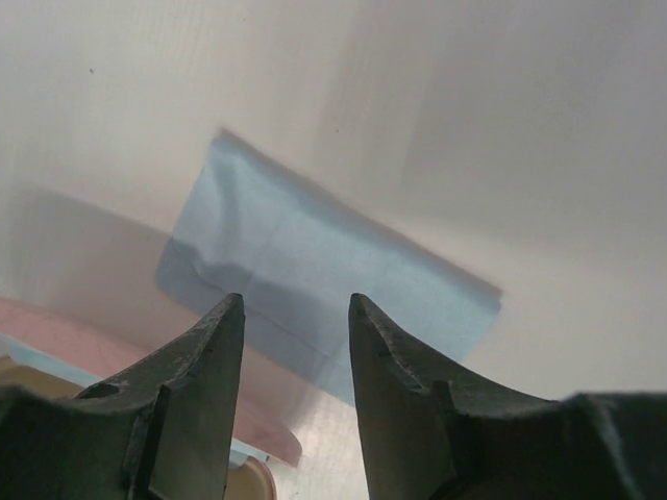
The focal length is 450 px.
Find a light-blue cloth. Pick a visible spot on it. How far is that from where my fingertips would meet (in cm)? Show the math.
Where the fingertips would meet: at (295, 302), depth ≈ 14.9 cm
Light-blue cloth: at (270, 244), depth ≈ 19.6 cm
Ahead = object depth - fingertip depth = 19.6 - 14.9 = 4.7 cm
Right of the fingertips ≈ -1.1 cm
Down from the fingertips ≈ -2.0 cm
Total distance = √(ahead² + right² + down²) = √(4.7² + (-1.1)² + (-2.0)²) = 5.2 cm
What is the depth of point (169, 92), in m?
0.193
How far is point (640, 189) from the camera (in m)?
0.164
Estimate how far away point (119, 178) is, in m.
0.206
